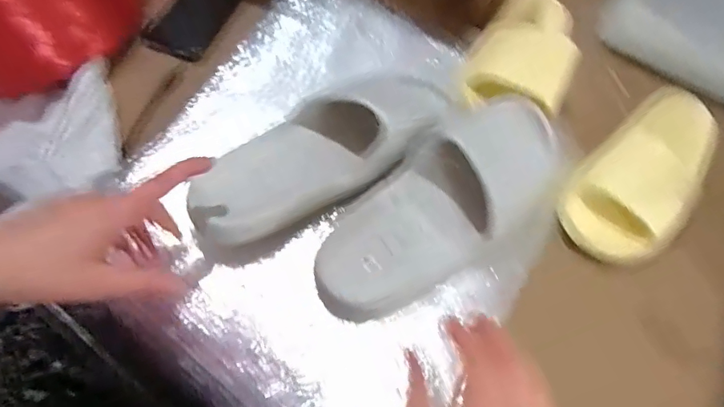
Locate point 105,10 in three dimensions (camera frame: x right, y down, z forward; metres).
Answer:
(-0.293, -0.221, 0.566)

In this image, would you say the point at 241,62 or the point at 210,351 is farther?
the point at 241,62

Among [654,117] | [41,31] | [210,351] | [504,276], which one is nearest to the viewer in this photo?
[210,351]

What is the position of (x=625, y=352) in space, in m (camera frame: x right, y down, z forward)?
(0.236, 0.134, 0.445)

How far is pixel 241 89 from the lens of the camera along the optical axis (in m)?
0.53

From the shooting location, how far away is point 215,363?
15.83 inches

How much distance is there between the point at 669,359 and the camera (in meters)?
0.45

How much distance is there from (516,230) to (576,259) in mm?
67

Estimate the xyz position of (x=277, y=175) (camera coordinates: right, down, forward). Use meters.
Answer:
(-0.076, -0.025, 0.445)

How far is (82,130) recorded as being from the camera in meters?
0.50

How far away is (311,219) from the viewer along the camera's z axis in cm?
44.8

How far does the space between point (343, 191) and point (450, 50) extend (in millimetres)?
266

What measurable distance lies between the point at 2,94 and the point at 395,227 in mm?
461

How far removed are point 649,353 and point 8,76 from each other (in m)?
0.70

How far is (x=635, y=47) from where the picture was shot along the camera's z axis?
638 millimetres

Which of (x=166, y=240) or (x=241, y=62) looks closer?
(x=166, y=240)

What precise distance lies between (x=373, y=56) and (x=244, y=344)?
341mm

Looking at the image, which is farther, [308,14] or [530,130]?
[308,14]

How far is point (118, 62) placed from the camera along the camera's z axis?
1.855 feet

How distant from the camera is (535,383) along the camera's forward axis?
0.31m

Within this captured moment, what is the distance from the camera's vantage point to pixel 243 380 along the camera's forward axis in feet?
1.30

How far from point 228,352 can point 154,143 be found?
222 mm

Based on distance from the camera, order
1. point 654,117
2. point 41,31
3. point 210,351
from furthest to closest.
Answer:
point 654,117 > point 41,31 > point 210,351
